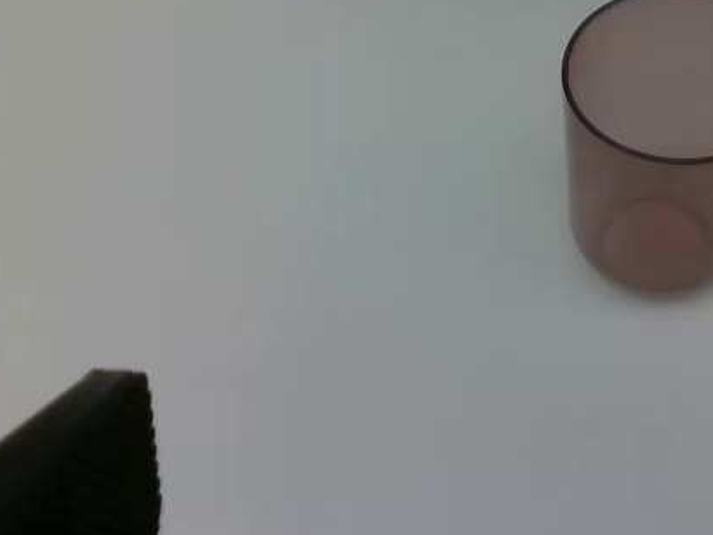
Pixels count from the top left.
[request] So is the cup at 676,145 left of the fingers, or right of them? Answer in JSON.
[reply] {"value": "right"}
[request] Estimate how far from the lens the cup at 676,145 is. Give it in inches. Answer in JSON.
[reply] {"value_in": 15.0}
